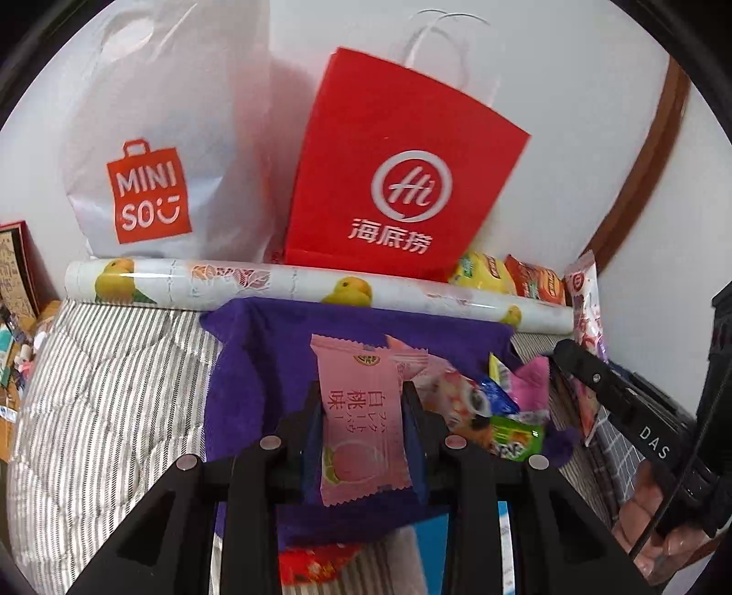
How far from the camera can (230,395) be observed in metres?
0.178

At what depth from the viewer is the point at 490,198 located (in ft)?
0.928

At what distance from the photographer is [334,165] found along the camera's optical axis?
0.773 feet

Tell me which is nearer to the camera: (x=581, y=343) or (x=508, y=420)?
(x=581, y=343)

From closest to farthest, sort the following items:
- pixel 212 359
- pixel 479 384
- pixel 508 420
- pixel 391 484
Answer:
pixel 391 484, pixel 508 420, pixel 212 359, pixel 479 384

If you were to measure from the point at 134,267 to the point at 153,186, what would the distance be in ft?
0.266

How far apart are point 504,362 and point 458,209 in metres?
0.193

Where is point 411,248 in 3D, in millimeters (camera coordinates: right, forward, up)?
(60, 324, 82)

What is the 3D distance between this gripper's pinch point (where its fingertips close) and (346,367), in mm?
22

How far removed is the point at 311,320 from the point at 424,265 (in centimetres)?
16.3

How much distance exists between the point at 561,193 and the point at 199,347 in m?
0.643

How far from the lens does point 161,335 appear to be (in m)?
0.229

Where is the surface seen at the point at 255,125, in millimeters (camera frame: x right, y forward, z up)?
(-97, 202, 178)

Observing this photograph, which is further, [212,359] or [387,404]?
[212,359]

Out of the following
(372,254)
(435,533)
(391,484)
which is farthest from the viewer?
(372,254)

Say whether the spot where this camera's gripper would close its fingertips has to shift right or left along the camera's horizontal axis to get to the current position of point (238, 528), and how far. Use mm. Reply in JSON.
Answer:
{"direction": "left", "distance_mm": 27}

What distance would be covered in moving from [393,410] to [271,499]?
6.0cm

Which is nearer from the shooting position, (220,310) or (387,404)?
(387,404)

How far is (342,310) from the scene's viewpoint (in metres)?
0.283

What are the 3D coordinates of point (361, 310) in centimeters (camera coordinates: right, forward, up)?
(0.0, 28.9, 0.8)

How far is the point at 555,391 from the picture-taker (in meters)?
0.351

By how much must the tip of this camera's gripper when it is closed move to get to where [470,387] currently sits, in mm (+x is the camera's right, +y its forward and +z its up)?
(73, 43, -12)

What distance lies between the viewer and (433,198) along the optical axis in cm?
27.4

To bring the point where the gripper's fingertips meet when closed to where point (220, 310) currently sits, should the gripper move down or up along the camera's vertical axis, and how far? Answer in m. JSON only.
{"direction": "up", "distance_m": 0.042}

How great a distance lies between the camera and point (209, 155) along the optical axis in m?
0.177

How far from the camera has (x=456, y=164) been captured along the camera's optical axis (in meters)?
0.246

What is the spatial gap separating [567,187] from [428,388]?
0.533 metres
